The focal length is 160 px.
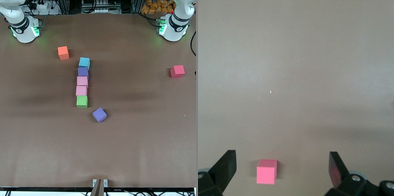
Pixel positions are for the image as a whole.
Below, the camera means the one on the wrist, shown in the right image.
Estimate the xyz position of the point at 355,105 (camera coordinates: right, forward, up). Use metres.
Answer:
(0.212, 0.569, -0.026)

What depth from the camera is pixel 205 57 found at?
0.551 metres

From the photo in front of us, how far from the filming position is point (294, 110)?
0.568 m

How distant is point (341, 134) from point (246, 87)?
0.382 metres

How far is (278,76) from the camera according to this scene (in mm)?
558

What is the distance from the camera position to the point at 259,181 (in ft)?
1.726

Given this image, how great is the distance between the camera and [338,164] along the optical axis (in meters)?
0.125

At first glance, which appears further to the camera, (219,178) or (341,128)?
(341,128)

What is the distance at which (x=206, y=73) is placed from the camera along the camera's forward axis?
555mm

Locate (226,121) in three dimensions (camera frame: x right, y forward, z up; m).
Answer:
(-0.252, 0.569, -0.086)

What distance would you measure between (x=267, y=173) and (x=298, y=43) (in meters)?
0.455

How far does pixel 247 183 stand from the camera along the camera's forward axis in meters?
0.588

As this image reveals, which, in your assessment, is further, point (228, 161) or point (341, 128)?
point (341, 128)

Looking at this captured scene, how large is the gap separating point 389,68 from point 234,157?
0.589m

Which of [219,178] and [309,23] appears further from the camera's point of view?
[309,23]

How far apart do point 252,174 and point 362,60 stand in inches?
22.74

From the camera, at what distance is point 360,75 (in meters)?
0.561
